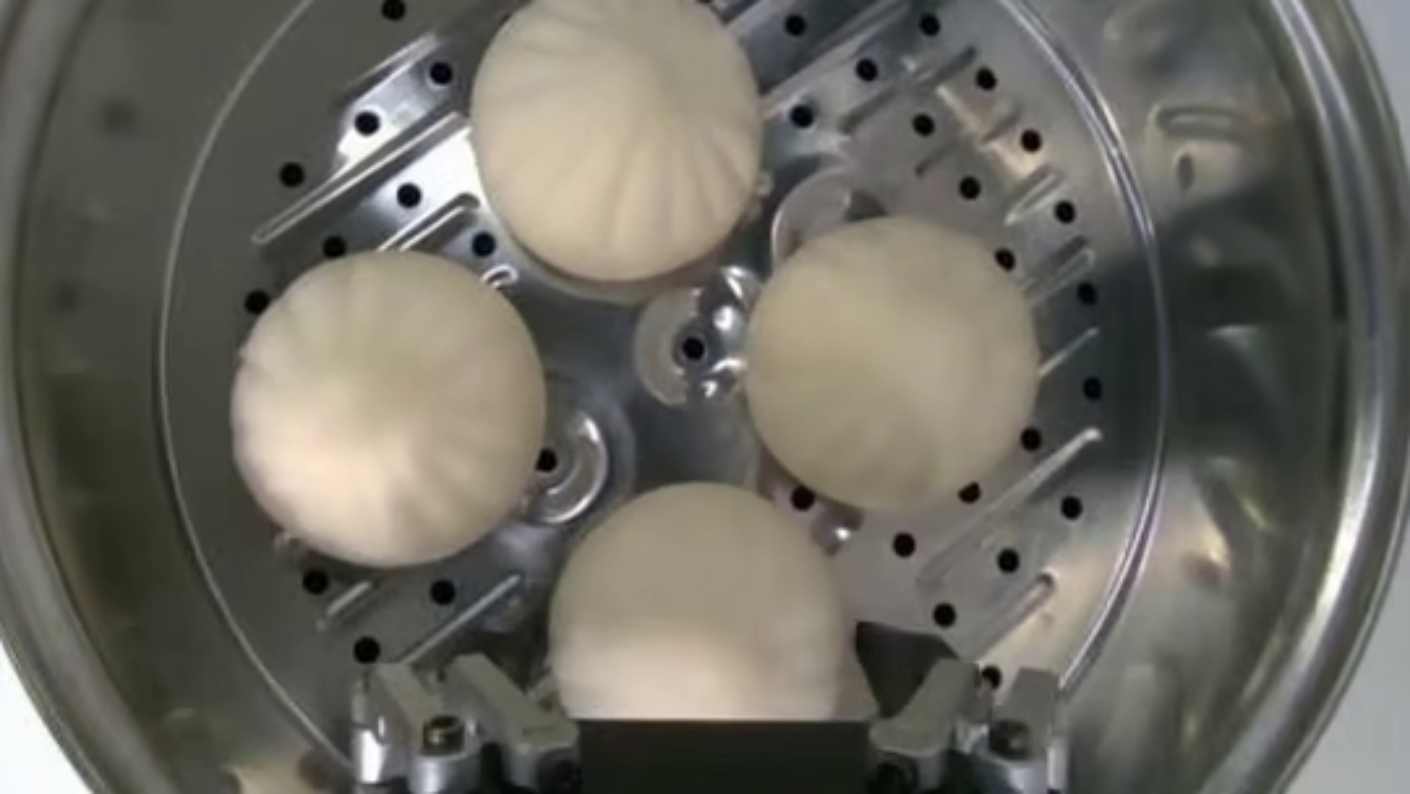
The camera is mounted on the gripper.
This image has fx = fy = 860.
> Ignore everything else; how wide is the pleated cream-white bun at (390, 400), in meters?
0.072 meters
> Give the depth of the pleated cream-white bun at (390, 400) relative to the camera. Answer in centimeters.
19.3 centimeters
